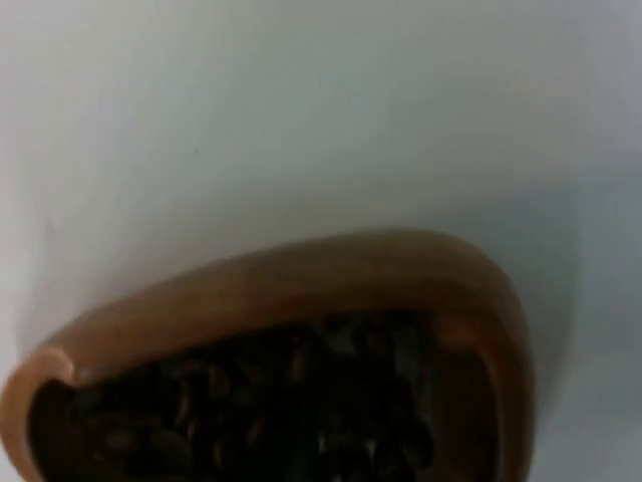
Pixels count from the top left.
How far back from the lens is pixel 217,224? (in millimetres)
Around 119 millimeters
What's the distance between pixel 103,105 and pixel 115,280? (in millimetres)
Around 34 millimeters
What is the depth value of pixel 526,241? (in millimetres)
Around 121 millimeters
